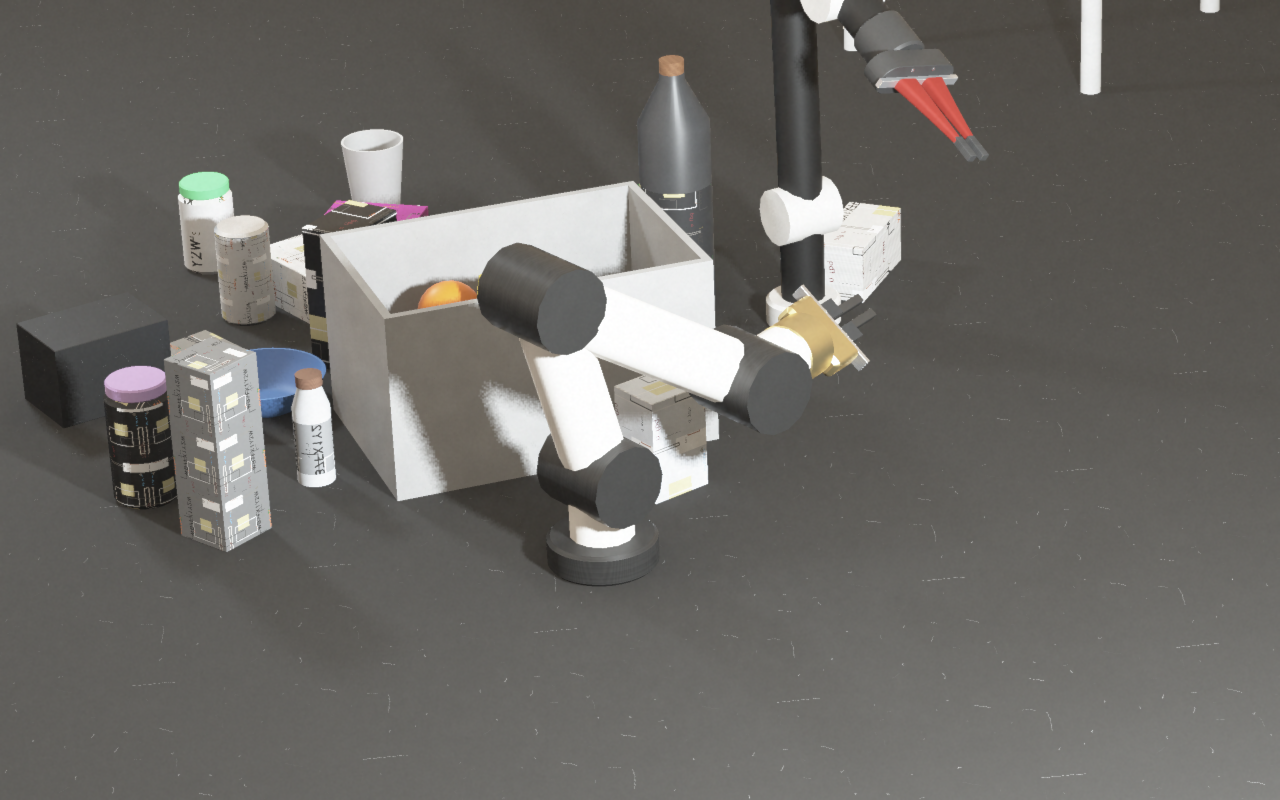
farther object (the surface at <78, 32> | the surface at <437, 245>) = The surface at <78, 32>.
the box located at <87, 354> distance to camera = 4.34 m.
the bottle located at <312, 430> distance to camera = 4.17 m.
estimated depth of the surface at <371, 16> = 5.63 m.
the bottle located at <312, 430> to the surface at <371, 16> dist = 1.58 m.
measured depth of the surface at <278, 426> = 4.34 m.
